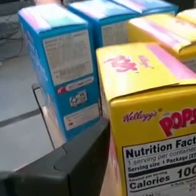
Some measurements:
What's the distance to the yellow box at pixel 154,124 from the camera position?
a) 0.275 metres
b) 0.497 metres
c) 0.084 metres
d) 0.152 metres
c

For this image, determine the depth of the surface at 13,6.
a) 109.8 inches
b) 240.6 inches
a

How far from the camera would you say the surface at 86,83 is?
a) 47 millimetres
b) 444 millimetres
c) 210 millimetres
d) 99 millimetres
c

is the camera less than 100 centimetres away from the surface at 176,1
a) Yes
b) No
b

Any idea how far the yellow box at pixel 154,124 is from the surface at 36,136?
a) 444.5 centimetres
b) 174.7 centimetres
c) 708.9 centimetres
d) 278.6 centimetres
b

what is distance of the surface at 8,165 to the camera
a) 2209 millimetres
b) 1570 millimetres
b

